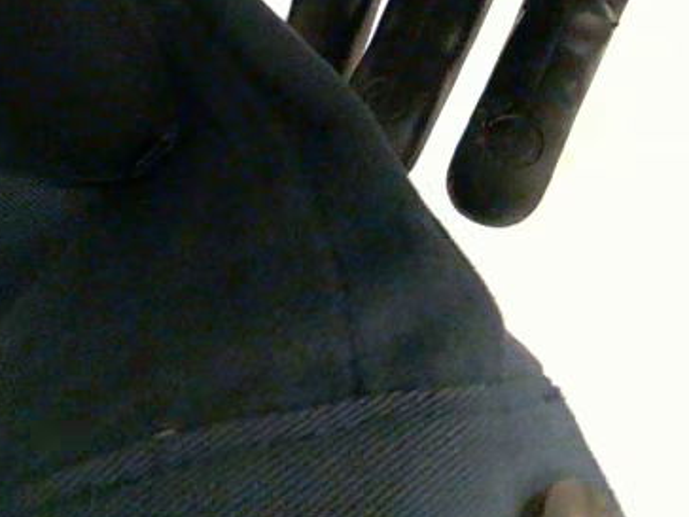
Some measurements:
- Tell me the distance from the viewpoint to point x=667, y=167. Reply in plain English.
- Around 0.599 metres.
- What's the distance to point x=684, y=131 from the camera position? Reply in plain English.
- The depth is 0.593 metres.
- Roughly how far is point x=633, y=169 from point x=635, y=497 in the actual scene? Reply in plain English.
- Just about 0.252 metres.
- What's the spatial distance between point x=661, y=17 and point x=636, y=201? Reply in plain English.
- I get 0.146 metres.
- Camera distance of point x=661, y=17? Reply in plain English.
- I'd say 0.600 metres.
